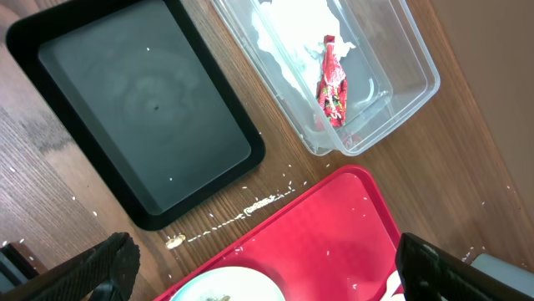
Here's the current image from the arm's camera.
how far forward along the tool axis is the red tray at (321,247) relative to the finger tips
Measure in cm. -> 24.9 cm
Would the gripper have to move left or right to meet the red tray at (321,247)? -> right
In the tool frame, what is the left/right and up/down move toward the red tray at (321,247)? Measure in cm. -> 8.7 cm right; 25.4 cm down
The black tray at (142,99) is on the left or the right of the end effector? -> left
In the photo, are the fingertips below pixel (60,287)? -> no
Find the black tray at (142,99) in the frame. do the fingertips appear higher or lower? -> lower
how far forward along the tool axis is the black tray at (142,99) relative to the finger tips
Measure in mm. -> 275 mm
